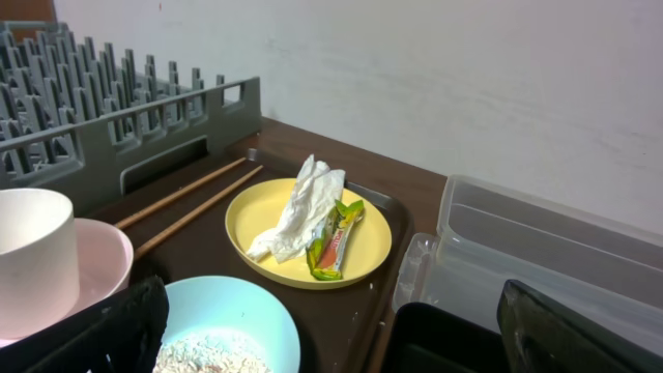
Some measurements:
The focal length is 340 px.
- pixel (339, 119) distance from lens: 64.1 centimeters
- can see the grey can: no
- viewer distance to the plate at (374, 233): 39.1 centimeters
